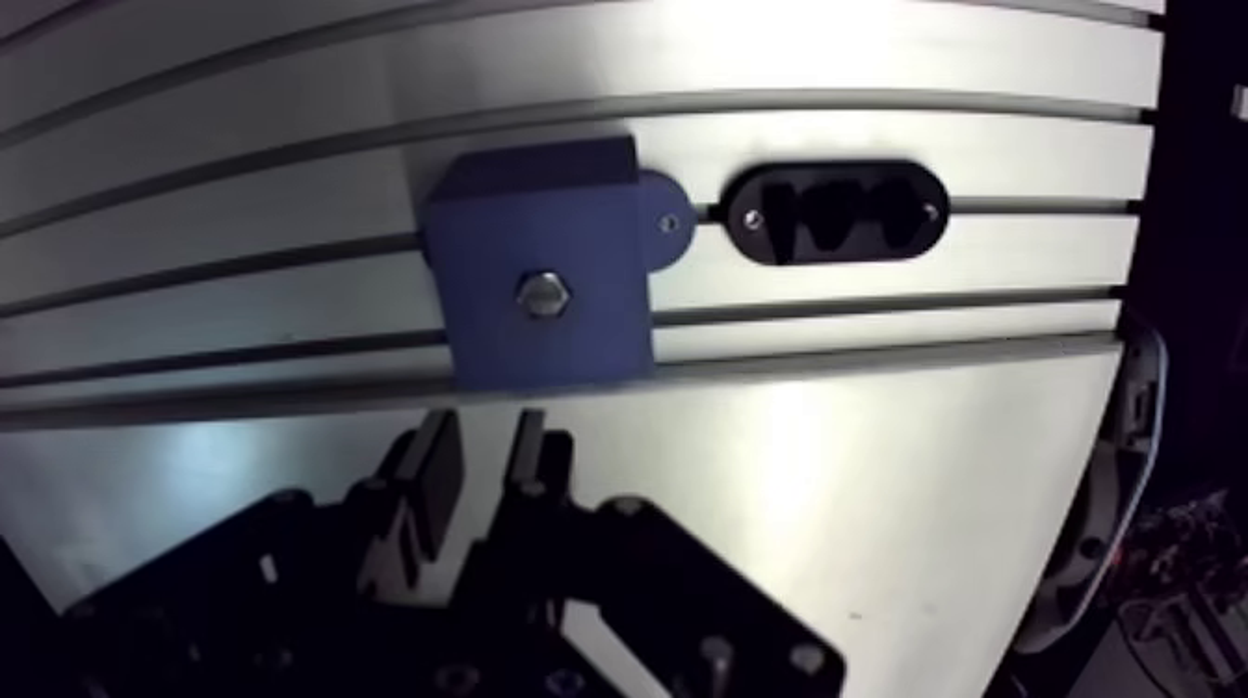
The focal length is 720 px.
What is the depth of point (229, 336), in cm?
33.2
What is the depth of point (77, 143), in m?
0.27
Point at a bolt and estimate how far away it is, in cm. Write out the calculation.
Location: (543, 296)
Edges: (525, 276), (562, 313)
Span in pixels = sqrt((562 - 525)**2 + (313 - 276)**2) = 52 px
True span ~ 1.9 cm
Depth = focal length * true span / span in pixels = 720 * 1.9 / 52 = 26.3 cm
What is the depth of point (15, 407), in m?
0.36
